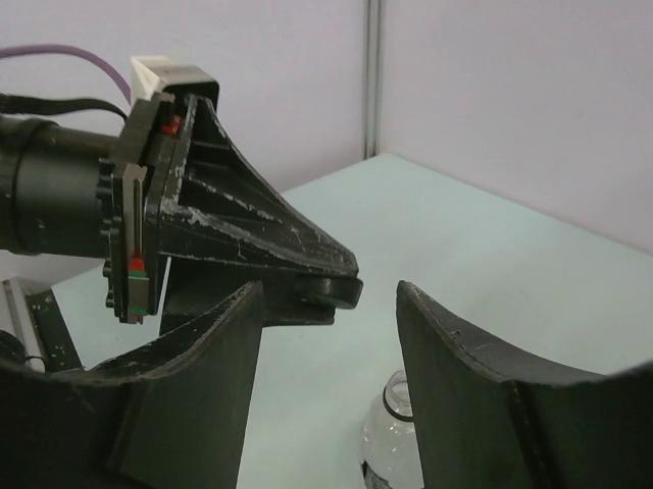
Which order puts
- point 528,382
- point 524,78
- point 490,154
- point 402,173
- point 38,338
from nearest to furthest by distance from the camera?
point 528,382, point 38,338, point 524,78, point 490,154, point 402,173

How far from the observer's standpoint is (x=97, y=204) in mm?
159

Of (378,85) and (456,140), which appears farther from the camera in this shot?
(378,85)

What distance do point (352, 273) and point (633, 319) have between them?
482 millimetres

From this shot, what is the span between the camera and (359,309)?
0.515m

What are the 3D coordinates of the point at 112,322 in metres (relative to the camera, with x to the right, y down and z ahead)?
(-0.281, 0.097, 0.510)

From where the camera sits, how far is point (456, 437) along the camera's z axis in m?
0.080

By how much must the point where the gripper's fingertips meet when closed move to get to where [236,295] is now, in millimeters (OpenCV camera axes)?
(-29, -1, -23)

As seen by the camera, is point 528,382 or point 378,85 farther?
point 378,85

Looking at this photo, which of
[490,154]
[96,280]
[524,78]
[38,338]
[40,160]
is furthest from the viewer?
[490,154]

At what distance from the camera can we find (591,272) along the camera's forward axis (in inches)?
21.99

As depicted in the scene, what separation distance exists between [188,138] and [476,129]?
0.670 m

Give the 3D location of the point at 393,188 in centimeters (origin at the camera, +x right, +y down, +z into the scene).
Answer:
(12.2, -11.4, 78.4)

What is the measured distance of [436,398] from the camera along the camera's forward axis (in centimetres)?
9.5

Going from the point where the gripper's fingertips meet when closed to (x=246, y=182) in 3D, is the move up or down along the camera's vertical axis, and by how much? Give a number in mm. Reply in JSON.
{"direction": "up", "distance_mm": 47}

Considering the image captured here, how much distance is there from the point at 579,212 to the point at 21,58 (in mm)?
829

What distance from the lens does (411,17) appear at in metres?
0.740

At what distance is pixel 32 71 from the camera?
50.5 centimetres

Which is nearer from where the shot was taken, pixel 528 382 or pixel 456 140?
pixel 528 382

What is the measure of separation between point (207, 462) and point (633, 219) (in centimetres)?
70.5

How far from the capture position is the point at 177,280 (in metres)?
0.179

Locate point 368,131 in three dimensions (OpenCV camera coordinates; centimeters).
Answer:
(8.7, -26.6, 92.2)

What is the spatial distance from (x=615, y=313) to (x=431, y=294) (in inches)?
8.92

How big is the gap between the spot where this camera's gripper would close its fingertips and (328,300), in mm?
33

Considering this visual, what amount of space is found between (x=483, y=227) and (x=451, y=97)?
262 millimetres

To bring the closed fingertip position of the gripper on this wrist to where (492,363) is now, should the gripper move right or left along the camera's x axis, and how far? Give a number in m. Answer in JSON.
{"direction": "right", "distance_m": 0.032}

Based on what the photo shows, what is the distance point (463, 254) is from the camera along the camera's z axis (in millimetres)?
603
